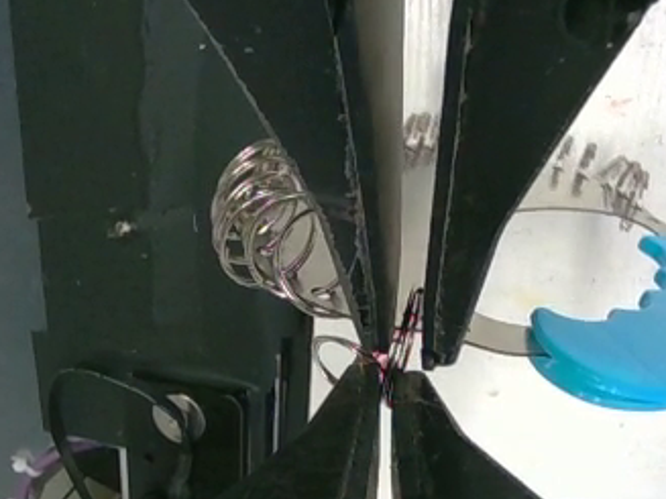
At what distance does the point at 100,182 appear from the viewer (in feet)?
1.358

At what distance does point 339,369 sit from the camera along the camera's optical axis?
0.411 meters

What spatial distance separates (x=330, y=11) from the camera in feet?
0.266

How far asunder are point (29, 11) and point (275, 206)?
0.274 meters

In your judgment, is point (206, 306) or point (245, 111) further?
point (206, 306)

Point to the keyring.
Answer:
(642,337)

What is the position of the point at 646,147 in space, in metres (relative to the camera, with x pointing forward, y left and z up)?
(0.330, -0.132, 0.043)

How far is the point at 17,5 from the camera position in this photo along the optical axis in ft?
1.303

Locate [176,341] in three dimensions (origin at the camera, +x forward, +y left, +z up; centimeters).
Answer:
(43.2, 8.2, -4.9)

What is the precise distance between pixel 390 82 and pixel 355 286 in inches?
1.20

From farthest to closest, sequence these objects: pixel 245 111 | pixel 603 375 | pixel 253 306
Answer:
1. pixel 253 306
2. pixel 245 111
3. pixel 603 375

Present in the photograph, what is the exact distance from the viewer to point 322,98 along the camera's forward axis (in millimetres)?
92

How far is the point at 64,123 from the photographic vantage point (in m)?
0.410

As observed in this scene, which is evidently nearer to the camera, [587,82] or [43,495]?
[587,82]

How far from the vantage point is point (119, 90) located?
39.5cm

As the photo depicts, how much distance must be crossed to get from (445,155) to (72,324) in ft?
1.268

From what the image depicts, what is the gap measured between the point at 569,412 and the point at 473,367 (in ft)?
0.168

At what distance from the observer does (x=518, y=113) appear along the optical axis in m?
0.089
